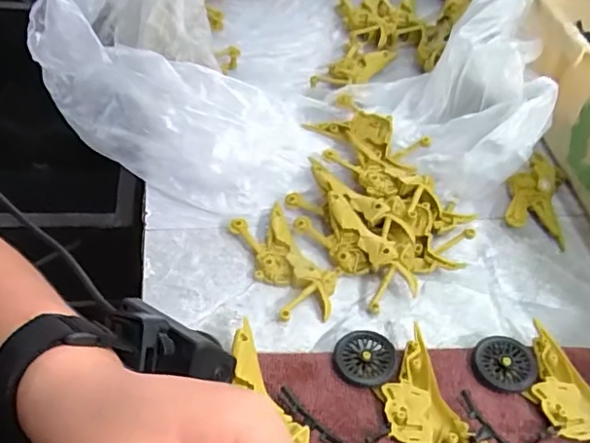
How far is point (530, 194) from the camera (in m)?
0.454
